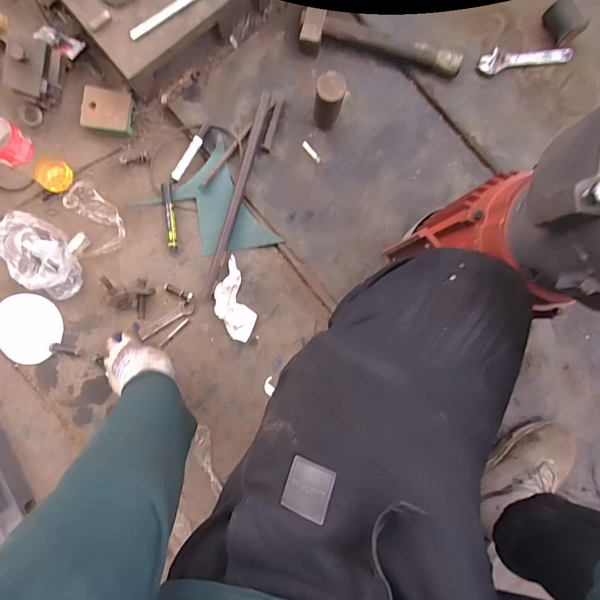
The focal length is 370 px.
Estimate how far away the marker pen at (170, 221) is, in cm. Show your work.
Edge pixels: (166, 182), (174, 252)
Actual size across the view: about 13.5 cm
Apparent size = sqrt((174 - 166)^2 + (252 - 182)^2) = 70 px
Depth = focal length * actual size / apparent size = 370 * 13.5 / 70 = 71.4 cm
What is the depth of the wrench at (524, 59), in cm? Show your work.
Edge pixels: (476, 67), (572, 49)
Actual size across the view: about 19.7 cm
Apparent size = sqrt((572 - 476)^2 + (67 - 49)^2) = 98 px
Depth = focal length * actual size / apparent size = 370 * 19.7 / 98 = 74.4 cm
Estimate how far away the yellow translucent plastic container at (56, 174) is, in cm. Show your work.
Edge pixels: (33, 176), (74, 176)
Actual size across the view: about 7.7 cm
Apparent size = 74 - 33 = 41 px
Depth = focal length * actual size / apparent size = 370 * 7.7 / 41 = 69.5 cm
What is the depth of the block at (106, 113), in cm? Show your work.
Edge pixels: (80, 106), (132, 115)
Actual size across the view: about 9.9 cm
Apparent size = sqrt((132 - 80)^2 + (115 - 106)^2) = 53 px
Depth = focal length * actual size / apparent size = 370 * 9.9 / 53 = 69.1 cm
